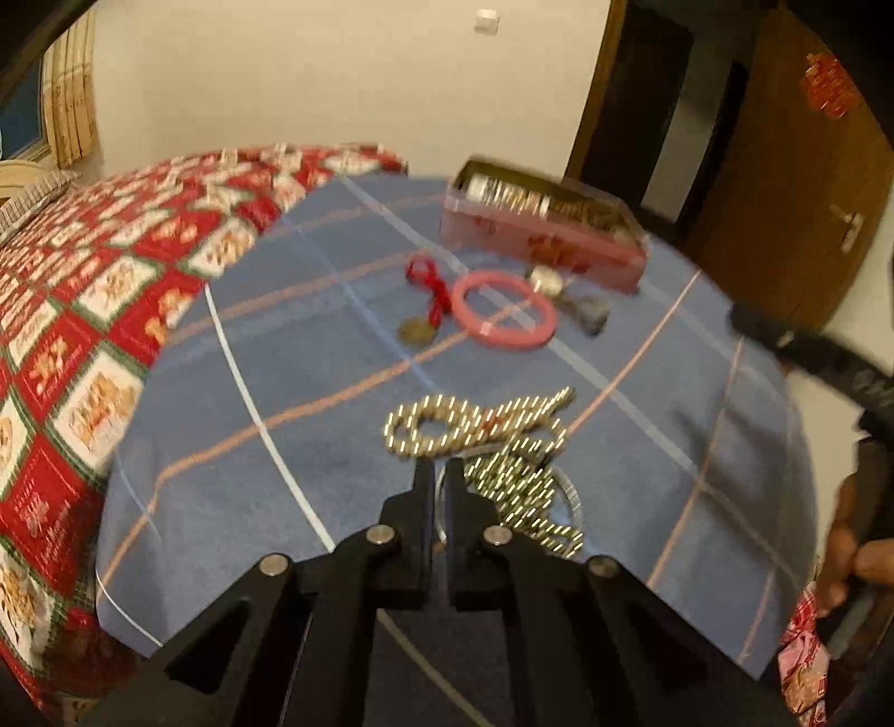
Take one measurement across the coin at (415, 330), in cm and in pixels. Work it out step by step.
True size ≈ 2.3 cm
Opposite edges: (401, 323), (433, 340)
Size in the image = √((433 - 401)² + (340 - 323)²) = 36 px
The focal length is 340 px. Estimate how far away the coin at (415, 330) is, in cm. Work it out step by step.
Depth = focal length × true size / size in the image = 340 × 2.3 / 36 = 21.7 cm
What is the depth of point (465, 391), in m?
0.19
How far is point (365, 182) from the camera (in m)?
0.35
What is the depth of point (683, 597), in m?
0.11
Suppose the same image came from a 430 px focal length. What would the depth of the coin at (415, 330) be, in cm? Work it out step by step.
Depth = focal length × true size / size in the image = 430 × 2.3 / 36 = 27.5 cm
